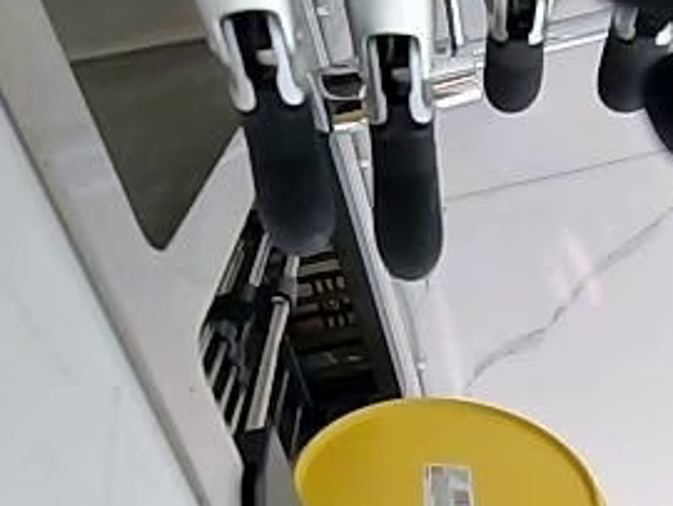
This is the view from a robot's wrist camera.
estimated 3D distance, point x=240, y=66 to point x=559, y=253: 0.609 m
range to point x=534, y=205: 0.697 m
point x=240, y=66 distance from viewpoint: 0.150 m
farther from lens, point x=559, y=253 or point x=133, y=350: point x=559, y=253
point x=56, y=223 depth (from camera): 0.147 m
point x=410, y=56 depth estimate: 0.137 m
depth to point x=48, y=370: 0.137 m
